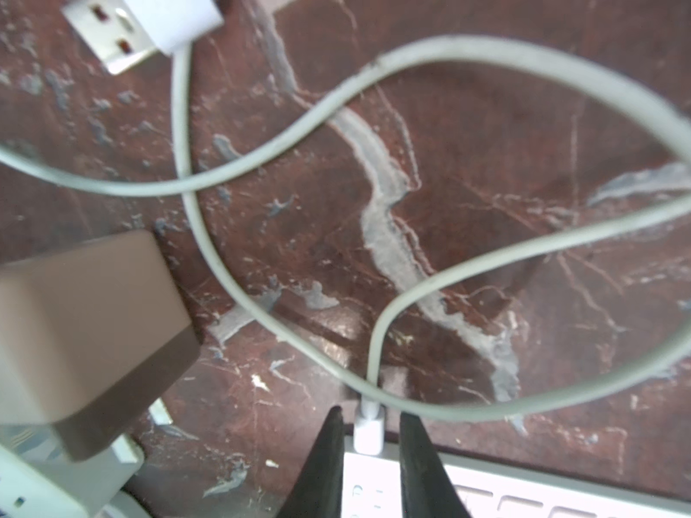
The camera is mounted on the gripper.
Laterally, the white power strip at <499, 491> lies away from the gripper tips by 4.5 cm right.
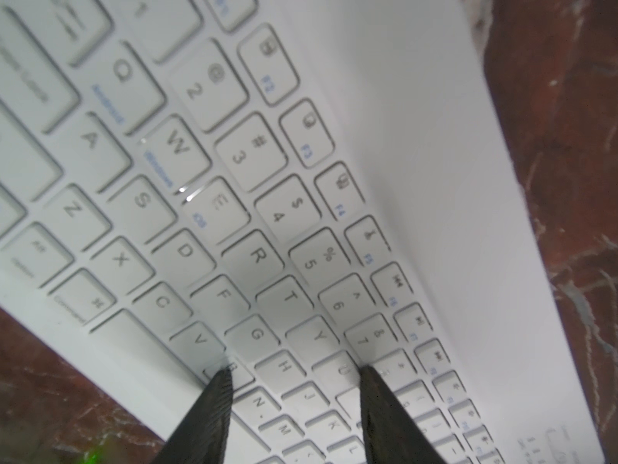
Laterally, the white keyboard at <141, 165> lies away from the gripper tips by 4.0 cm left.
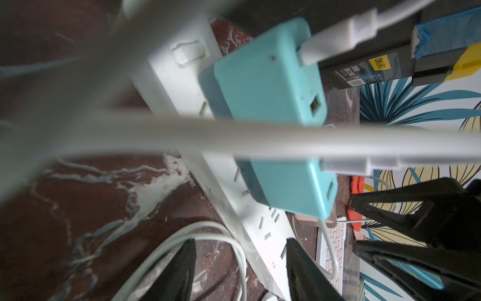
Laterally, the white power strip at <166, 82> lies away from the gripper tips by 3.2 cm left.
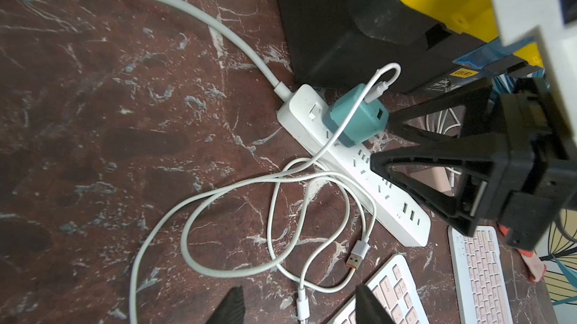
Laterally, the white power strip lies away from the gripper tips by 11.9 cm right.
